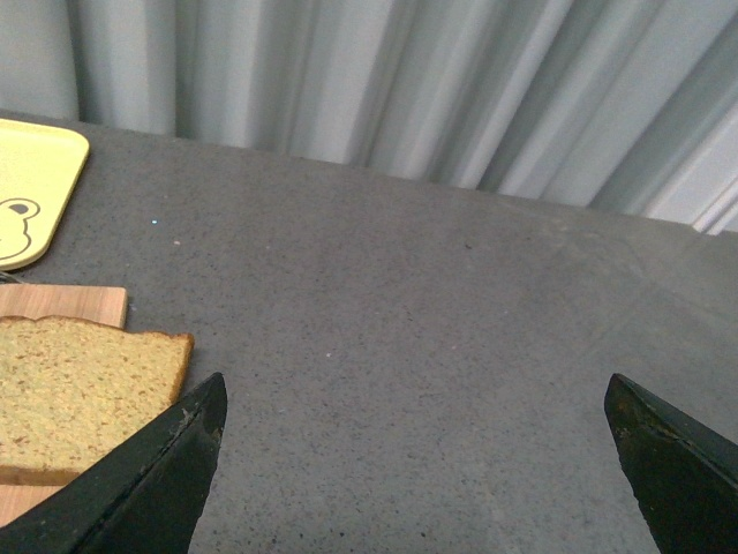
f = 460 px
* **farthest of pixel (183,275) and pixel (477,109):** pixel (477,109)
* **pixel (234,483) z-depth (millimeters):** 305
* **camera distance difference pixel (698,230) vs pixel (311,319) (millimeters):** 449
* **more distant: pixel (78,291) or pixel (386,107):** pixel (386,107)
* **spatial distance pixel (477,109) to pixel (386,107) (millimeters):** 138
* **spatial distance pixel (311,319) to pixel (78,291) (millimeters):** 192
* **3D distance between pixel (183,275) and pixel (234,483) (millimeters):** 201
